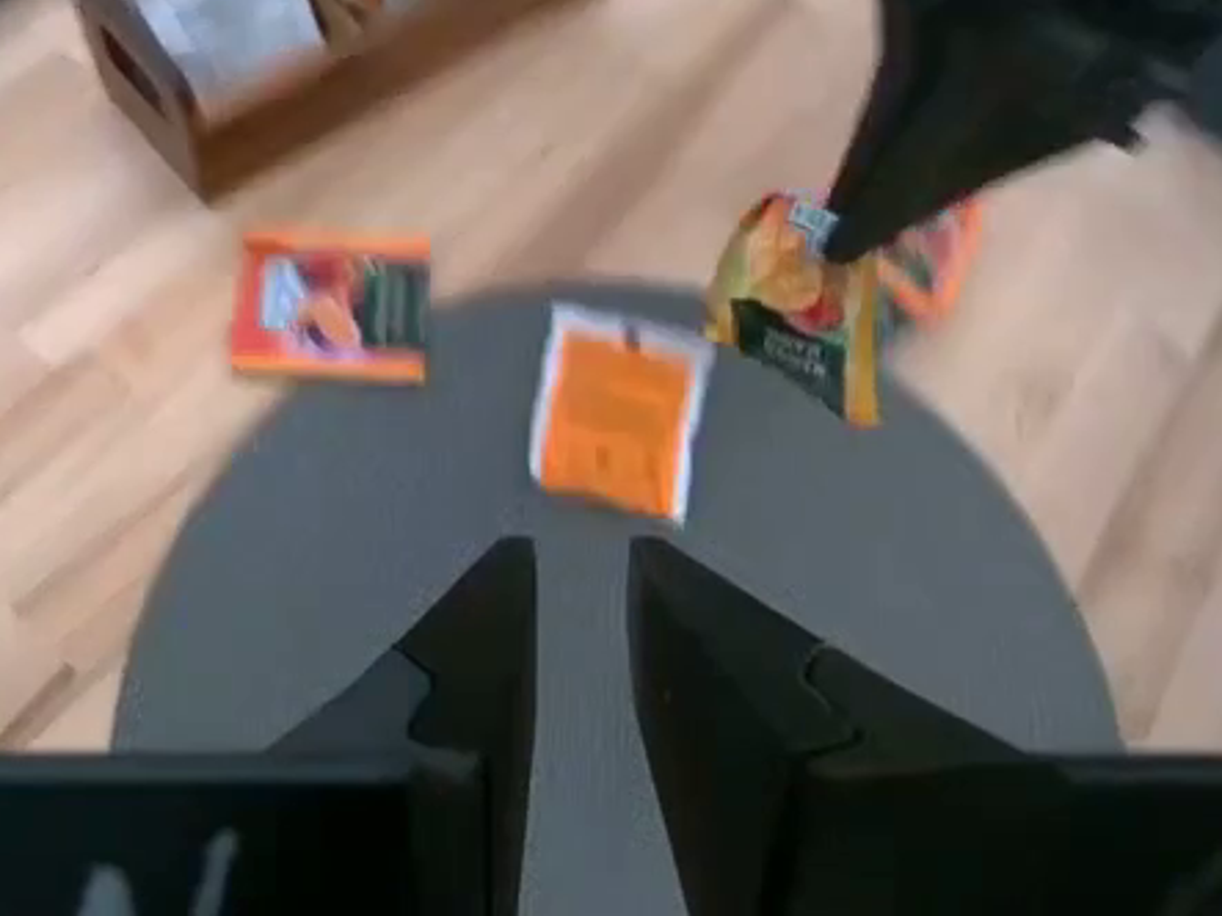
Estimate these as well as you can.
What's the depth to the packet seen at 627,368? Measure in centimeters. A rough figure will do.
Somewhere near 37 centimeters.
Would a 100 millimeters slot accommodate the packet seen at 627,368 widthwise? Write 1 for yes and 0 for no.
1
